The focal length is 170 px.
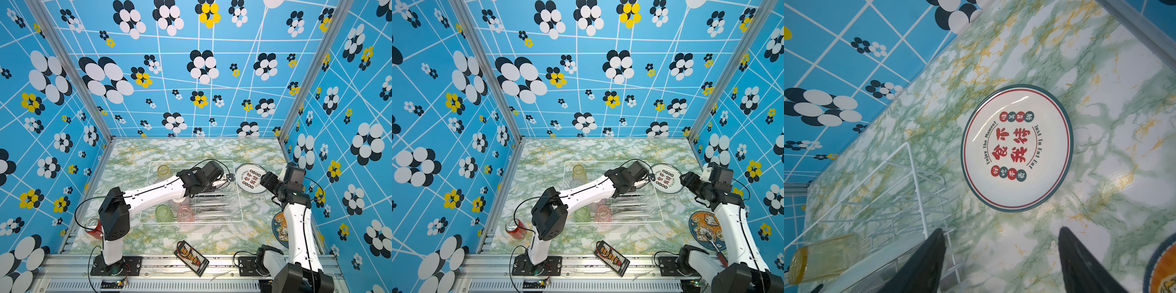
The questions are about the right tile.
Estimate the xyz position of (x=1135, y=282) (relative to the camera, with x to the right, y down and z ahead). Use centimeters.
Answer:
(17.7, 14.7, 17.2)

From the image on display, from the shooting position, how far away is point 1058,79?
0.870 ft

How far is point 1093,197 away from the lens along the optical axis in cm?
20.8

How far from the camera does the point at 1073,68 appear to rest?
0.833 feet

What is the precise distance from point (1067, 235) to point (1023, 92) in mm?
239

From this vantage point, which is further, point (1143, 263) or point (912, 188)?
point (912, 188)

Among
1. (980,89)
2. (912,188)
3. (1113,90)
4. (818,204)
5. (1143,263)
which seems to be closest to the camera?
(1143,263)

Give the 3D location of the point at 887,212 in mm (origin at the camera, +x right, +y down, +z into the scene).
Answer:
(-230, 156, 462)

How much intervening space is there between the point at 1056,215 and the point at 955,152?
22.5 cm

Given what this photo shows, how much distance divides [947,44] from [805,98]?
41.7 cm

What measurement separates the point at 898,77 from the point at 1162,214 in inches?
25.40

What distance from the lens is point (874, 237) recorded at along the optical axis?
1.541 ft

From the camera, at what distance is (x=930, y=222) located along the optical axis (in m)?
0.358

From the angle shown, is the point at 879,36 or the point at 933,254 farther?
the point at 879,36

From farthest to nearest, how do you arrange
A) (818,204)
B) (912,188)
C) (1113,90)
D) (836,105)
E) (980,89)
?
(818,204) > (836,105) > (912,188) > (980,89) > (1113,90)

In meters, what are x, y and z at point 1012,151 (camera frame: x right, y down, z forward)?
(0.058, 0.009, 0.283)

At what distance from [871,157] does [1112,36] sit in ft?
2.147

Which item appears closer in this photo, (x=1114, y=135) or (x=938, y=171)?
(x=1114, y=135)

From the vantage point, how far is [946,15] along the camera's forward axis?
0.430 m

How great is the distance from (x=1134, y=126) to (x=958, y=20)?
0.464m

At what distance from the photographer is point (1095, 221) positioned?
203 mm

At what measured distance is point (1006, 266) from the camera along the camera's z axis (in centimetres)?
26.0

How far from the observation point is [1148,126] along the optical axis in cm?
18.6
